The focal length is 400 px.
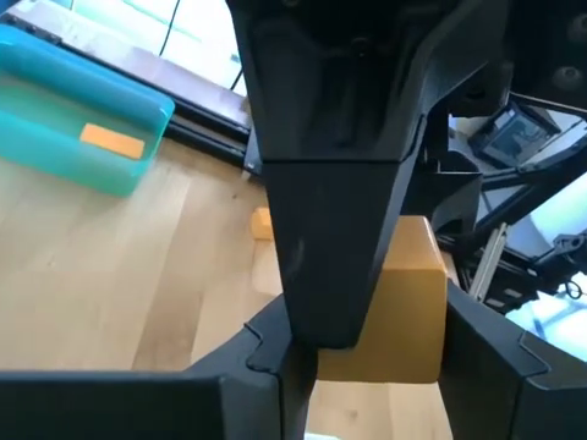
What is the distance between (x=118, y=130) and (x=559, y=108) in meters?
0.477

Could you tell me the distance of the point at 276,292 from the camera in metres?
0.487

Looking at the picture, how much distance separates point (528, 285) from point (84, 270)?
0.819m

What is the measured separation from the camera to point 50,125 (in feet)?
1.565

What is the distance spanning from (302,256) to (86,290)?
1.217 ft

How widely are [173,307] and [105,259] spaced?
8.1cm

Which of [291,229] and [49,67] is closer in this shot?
[291,229]

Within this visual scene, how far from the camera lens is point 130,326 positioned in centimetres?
38.1

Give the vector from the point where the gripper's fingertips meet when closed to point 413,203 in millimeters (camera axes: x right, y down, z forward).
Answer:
(25, -27, 41)

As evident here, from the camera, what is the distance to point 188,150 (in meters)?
0.566

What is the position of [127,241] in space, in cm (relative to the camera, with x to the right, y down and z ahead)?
(-17.3, 2.3, 43.6)

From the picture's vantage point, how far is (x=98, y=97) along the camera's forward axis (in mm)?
496

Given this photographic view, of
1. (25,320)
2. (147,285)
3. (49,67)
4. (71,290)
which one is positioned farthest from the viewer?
(49,67)

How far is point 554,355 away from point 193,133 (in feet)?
1.828

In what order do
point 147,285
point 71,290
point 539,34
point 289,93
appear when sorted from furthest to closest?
point 147,285
point 71,290
point 539,34
point 289,93

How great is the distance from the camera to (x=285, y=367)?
2.49 inches

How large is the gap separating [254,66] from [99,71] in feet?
1.627

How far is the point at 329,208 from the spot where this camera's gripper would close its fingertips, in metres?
0.048

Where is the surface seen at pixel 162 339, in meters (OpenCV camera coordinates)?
(-0.124, 0.114, 0.388)

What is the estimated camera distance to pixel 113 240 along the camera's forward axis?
1.406ft

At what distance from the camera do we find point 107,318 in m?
0.377

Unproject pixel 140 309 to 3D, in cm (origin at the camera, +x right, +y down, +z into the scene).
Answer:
(-14.6, 8.7, 39.5)

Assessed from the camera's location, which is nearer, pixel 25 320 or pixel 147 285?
pixel 25 320

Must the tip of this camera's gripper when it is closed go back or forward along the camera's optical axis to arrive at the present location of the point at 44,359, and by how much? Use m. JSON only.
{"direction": "forward", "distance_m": 0.227}

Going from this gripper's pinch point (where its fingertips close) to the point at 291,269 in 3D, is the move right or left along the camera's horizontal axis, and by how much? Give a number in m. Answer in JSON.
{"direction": "left", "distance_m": 0.021}

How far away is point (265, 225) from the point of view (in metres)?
0.509

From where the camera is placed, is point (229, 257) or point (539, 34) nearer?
point (539, 34)
